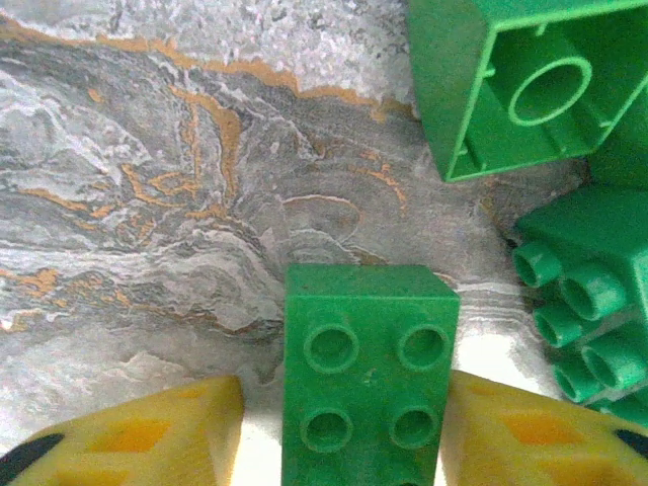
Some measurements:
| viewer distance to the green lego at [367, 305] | 7.2 cm. |
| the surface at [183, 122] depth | 7.7 cm. |
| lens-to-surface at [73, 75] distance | 7.3 cm. |
